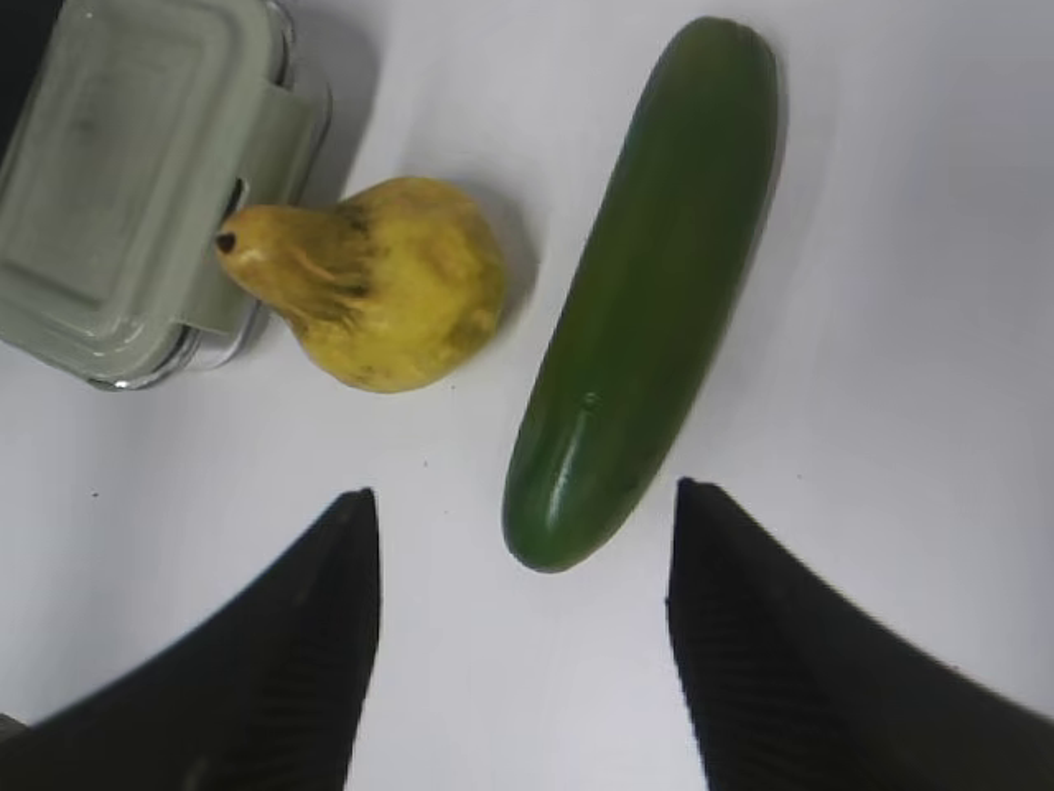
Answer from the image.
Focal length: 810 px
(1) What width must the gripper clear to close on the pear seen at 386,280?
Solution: ~2.9 in
